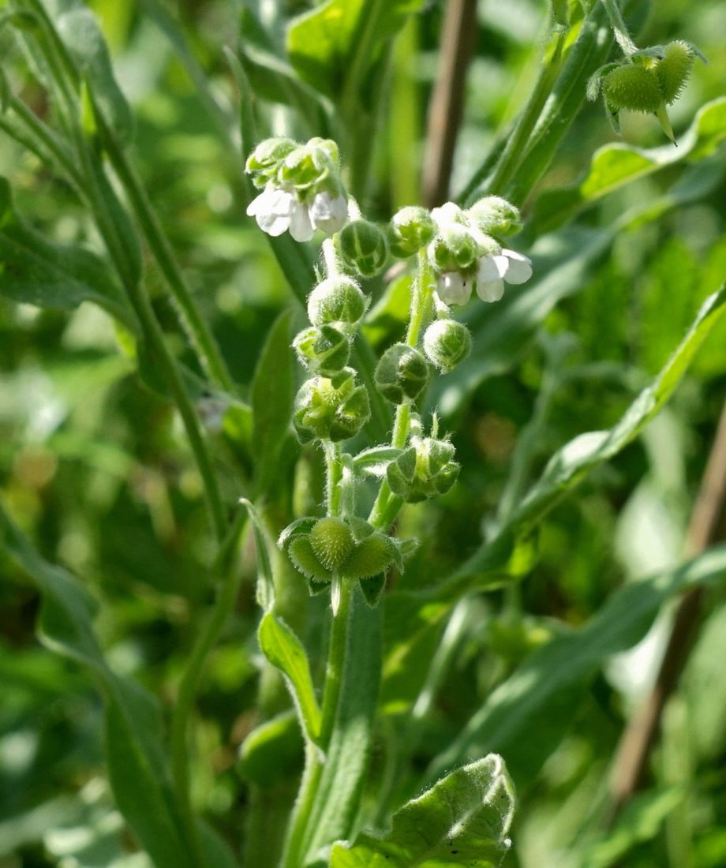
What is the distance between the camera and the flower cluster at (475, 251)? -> It's about 16.6 centimeters away.
